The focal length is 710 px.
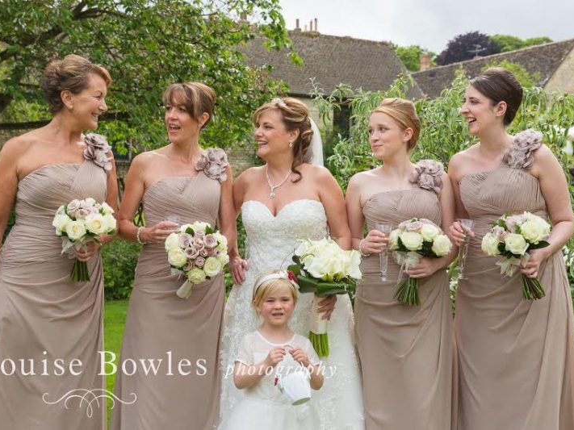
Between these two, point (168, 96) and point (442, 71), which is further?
point (442, 71)

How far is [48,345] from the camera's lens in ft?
15.5

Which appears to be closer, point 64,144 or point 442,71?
point 64,144

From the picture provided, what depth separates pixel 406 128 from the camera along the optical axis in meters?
5.04

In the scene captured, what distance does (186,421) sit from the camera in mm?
4928

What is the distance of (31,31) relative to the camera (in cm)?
1172

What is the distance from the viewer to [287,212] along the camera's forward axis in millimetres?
5172

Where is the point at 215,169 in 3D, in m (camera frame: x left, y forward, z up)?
(0.51, 5.09, 0.33)

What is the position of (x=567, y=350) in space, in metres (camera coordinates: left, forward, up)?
(-1.90, 4.83, -0.92)

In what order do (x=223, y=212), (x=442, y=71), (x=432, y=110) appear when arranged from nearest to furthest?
(x=223, y=212) → (x=432, y=110) → (x=442, y=71)

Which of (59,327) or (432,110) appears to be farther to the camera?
(432,110)

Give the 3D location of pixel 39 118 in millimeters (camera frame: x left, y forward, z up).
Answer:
(6128, 17511, 2375)

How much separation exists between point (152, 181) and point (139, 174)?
12 centimetres

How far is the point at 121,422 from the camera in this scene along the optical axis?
4979 millimetres

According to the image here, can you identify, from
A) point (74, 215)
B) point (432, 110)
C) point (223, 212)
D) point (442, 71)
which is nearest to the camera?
point (74, 215)

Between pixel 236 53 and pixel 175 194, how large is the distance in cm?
908

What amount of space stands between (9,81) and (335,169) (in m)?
6.56

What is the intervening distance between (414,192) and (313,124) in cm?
110

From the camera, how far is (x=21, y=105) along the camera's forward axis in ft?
54.3

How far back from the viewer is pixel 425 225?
449cm

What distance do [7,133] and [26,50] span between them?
11.9 m

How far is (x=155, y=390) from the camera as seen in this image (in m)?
4.89

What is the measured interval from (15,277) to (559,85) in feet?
138
